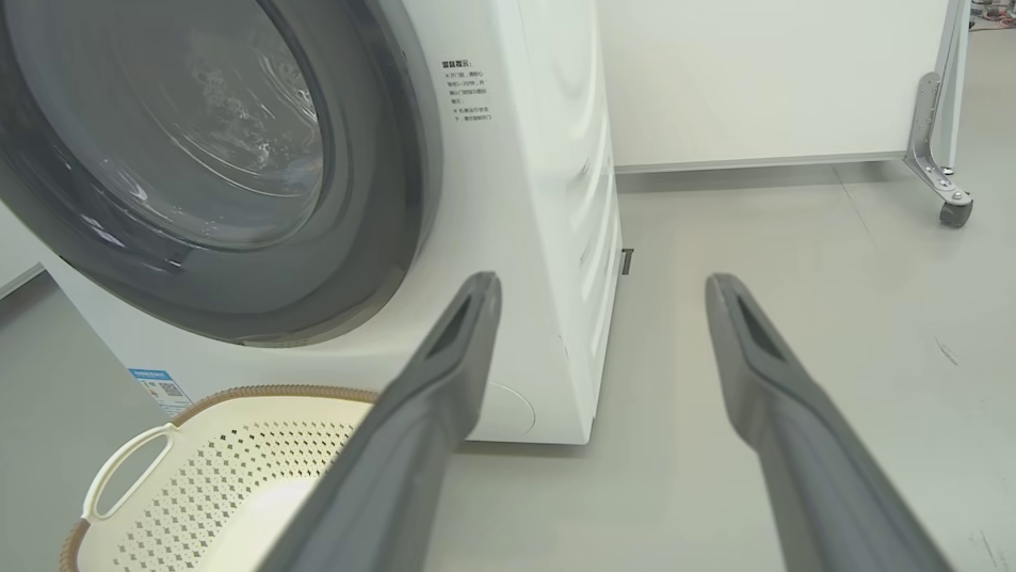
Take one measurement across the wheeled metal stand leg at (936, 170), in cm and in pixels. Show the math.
True size ~ 25.7 cm
Edges: (917, 93), (951, 227)
Apparent size = sqrt((951 - 917)**2 + (227 - 93)**2) = 138 px
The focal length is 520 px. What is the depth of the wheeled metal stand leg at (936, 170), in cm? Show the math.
Distance from the camera = focal length * true size / apparent size = 520 * 25.7 / 138 = 96.8 cm
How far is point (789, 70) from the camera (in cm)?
95.8
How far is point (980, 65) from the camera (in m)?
1.603
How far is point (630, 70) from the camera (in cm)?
99.4
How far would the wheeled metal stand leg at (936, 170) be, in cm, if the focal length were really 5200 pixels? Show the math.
Distance from the camera = focal length * true size / apparent size = 5200 * 25.7 / 138 = 968.4 cm
